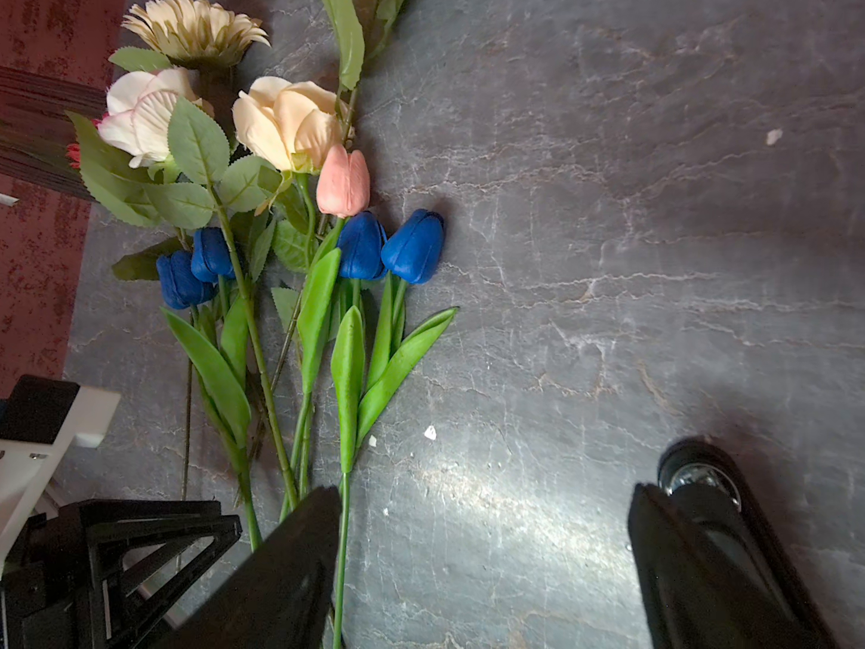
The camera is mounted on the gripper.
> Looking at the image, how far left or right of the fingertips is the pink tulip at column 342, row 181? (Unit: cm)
9 centimeters left
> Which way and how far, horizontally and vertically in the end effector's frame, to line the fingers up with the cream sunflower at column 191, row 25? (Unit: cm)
23 centimeters left / 12 centimeters up
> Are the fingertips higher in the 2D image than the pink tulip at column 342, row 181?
no
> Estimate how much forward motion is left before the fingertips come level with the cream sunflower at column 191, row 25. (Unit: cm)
30 centimeters
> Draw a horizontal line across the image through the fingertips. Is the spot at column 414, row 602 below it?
yes
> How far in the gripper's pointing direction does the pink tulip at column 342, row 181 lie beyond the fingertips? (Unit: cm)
20 centimeters
